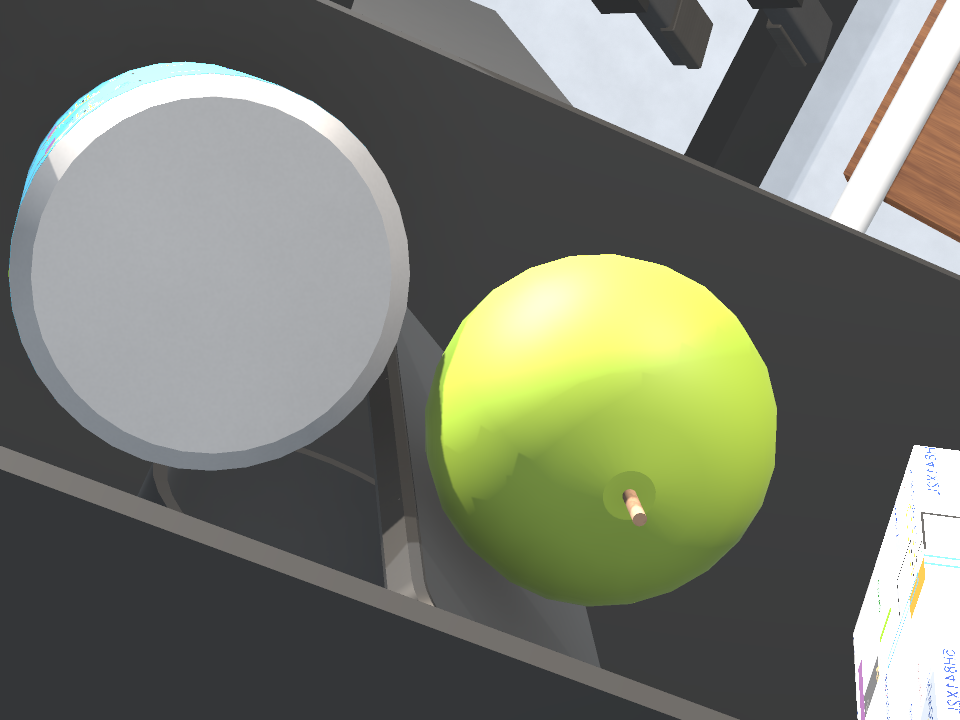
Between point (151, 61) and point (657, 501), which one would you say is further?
point (151, 61)

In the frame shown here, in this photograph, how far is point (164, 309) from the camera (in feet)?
1.418

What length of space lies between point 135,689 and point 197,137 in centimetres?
17.9

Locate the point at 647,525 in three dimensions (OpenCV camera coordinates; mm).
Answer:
(30, 29, 416)

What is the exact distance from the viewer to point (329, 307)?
1.435 feet

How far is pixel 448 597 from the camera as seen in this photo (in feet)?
1.349

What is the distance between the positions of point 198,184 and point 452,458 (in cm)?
6.8

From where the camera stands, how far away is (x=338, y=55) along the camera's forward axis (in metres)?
0.545

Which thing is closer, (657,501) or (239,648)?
(239,648)

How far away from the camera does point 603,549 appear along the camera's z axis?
1.372 ft

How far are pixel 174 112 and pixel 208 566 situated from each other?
17.9cm

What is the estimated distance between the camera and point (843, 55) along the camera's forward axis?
9.447 feet

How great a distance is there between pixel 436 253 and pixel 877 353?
11.4 centimetres

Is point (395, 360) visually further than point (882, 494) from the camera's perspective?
No

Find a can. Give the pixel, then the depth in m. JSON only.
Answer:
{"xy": [206, 267], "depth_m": 0.433}

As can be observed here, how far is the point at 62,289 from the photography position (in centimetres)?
42.9

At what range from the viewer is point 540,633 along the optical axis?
0.453 metres

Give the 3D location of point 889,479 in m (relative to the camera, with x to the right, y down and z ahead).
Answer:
(0.105, 0.031, 0.602)
